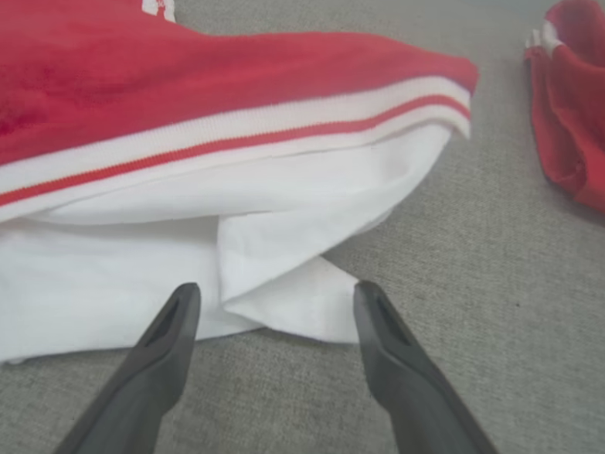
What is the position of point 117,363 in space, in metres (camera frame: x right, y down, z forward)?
(-0.054, 0.040, 0.107)

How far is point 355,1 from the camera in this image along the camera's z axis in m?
0.250

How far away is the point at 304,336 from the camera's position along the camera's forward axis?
12.1 centimetres

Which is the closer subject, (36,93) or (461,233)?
(36,93)

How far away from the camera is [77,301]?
4.19 inches

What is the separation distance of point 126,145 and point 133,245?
3.0 cm

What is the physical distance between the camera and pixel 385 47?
114mm

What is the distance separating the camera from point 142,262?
0.114 metres

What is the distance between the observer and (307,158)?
11.1 centimetres

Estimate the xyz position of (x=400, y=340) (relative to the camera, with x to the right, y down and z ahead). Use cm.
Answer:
(2.1, 2.5, 8.6)

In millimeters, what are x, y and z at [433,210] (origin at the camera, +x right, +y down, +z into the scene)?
(52, -6, 159)

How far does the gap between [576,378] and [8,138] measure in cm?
19.8

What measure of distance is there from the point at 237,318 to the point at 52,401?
0.185 feet

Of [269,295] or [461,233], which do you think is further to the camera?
[461,233]

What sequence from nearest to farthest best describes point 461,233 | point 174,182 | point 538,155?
point 174,182, point 461,233, point 538,155

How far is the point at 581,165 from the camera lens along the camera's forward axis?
163mm

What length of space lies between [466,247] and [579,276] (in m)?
0.046

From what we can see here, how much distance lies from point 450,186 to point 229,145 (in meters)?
0.102

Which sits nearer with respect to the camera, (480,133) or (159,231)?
(159,231)

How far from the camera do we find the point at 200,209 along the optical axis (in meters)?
0.105

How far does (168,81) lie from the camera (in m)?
0.112

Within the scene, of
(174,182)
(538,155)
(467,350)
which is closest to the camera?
(174,182)

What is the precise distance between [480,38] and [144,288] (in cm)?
25.4
